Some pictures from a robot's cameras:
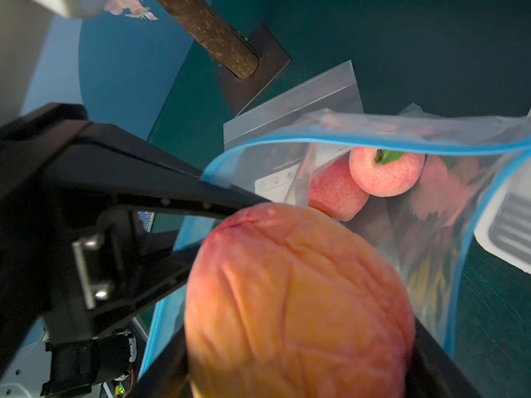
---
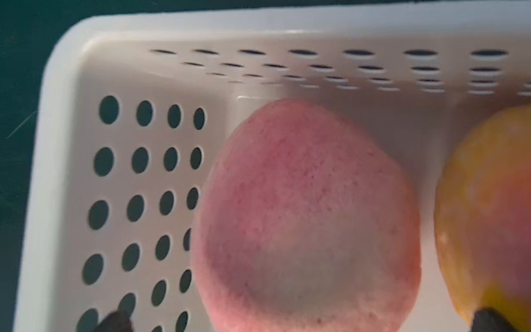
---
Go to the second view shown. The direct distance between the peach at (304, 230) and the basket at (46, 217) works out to 7.1 cm.
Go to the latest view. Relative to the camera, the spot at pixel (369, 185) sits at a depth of 11.1 cm.
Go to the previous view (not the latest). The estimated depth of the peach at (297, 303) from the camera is 7.1 cm.
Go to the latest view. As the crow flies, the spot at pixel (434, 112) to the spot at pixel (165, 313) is 11.9 cm.
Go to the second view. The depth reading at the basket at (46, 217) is 12.4 cm.
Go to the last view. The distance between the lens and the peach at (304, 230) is 11.0 cm.
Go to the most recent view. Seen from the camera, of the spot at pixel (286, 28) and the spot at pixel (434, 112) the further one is the spot at pixel (434, 112).
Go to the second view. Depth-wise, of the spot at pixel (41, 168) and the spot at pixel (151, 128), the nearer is the spot at pixel (41, 168).
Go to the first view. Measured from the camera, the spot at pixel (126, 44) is 64.6 cm away.
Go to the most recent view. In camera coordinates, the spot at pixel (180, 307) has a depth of 17.2 cm.
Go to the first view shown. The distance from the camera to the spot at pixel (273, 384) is 6.8 cm.
